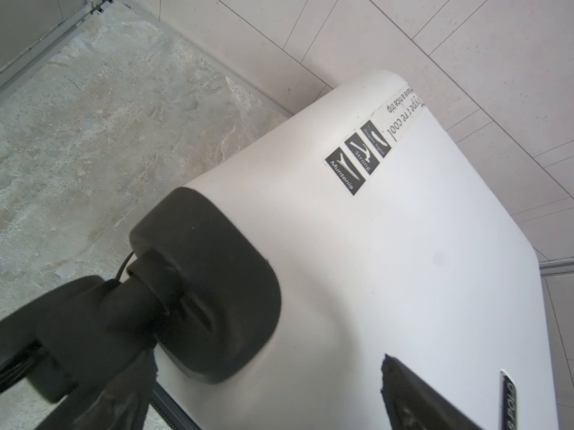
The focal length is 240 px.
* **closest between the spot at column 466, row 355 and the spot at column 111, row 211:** The spot at column 466, row 355.
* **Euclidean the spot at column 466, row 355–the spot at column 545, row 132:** 20.2 inches.
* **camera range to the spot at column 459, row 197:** 9.4 inches.
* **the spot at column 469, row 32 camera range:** 15.4 inches.
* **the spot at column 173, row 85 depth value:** 15.0 inches.
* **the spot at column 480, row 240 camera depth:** 9.2 inches.
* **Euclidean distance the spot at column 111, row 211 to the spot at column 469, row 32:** 21.5 inches.
